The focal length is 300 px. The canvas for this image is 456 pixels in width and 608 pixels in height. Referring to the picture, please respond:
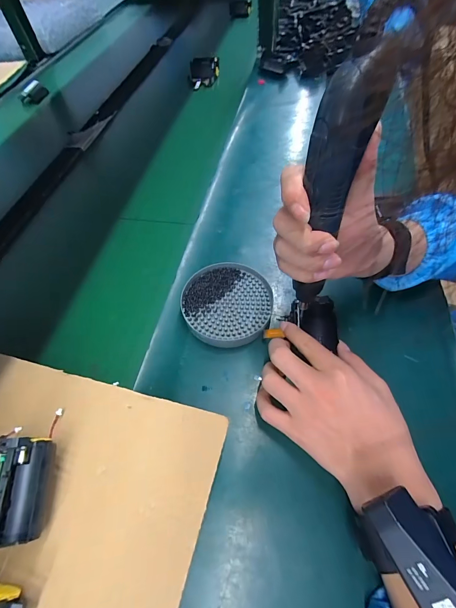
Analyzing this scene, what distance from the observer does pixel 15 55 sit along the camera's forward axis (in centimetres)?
98.9

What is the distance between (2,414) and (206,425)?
0.627 ft

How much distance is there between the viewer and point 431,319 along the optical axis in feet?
1.189

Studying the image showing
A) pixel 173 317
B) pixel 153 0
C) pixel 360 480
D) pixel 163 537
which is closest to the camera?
pixel 163 537

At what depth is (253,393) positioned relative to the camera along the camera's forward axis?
332 mm

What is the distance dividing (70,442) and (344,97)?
0.337 m

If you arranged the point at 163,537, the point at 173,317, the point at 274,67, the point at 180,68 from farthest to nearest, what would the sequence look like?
the point at 180,68 → the point at 274,67 → the point at 173,317 → the point at 163,537

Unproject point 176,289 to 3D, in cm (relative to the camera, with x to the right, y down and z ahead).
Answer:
(-6.7, -1.9, 39.6)

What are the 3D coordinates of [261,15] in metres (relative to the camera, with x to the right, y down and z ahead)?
(0.078, -0.673, 0.703)

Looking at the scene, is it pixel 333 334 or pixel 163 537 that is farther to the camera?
pixel 333 334

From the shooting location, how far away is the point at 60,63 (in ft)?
3.075

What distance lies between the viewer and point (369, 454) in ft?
0.812

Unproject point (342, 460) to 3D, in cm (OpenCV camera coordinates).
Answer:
(9.7, 13.1, 25.3)

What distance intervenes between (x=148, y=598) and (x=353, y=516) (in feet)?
0.537

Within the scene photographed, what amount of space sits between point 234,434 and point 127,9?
154.1 cm

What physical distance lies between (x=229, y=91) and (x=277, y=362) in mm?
745

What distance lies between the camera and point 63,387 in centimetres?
29.3

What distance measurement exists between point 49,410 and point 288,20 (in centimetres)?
110.2

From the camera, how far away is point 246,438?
0.308 meters

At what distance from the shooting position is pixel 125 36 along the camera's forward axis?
1.078 m

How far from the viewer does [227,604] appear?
0.789 ft

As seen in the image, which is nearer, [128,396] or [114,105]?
[128,396]

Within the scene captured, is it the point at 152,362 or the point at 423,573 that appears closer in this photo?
the point at 423,573
